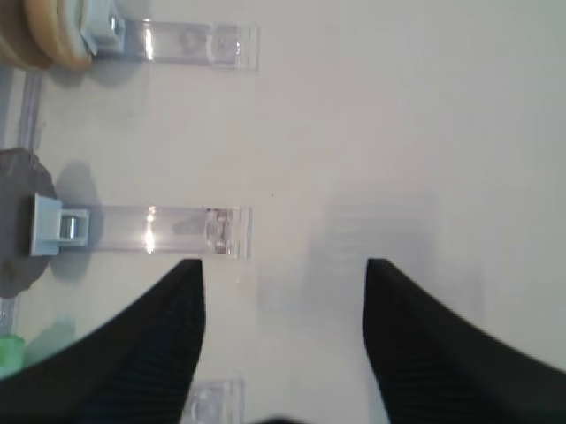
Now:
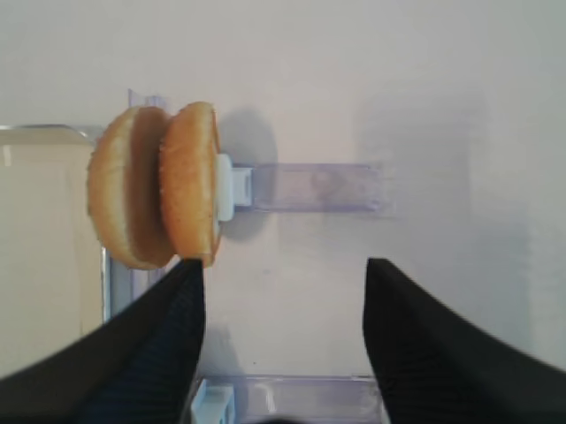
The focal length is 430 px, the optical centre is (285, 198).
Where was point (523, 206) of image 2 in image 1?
[354, 70]
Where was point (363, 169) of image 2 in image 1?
[223, 31]
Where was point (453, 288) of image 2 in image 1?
[296, 135]
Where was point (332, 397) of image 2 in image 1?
[185, 228]
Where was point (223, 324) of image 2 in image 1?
[87, 159]
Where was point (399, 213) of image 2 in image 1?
[252, 69]
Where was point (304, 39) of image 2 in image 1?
out of view
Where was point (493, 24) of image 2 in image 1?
out of view
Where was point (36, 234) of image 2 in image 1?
out of view
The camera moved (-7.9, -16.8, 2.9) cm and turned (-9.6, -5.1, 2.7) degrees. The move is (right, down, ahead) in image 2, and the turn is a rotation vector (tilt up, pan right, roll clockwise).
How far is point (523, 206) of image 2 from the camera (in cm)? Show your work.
In image 1: (354, 70)
Lens distortion: small
With the camera's turn undone = (354, 70) rotated by (9.6, 5.1, -2.7) degrees = (392, -21)
Disparity in y = -21 - 206 = -227 px
Pixels from centre = -21 - 198 = -219 px
Depth = (focal length * move down - pixels from centre * move ahead) / disparity = (430 * (-16.8) - (-219) * 2.9) / (-227) = (-7224 - (-635.1)) / (-227) = -6588.9 / (-227) = 29.0 cm
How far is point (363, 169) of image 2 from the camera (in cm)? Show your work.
In image 1: (223, 31)
Lens distortion: small
With the camera's turn undone = (223, 31) rotated by (9.6, 5.1, -2.7) degrees = (248, -54)
Disparity in y = -54 - 169 = -223 px
Pixels from centre = -54 - 198 = -252 px
Depth = (focal length * move down - pixels from centre * move ahead) / disparity = (430 * (-16.8) - (-252) * 2.9) / (-223) = (-7224 - (-730.8)) / (-223) = -6493.2 / (-223) = 29.1 cm
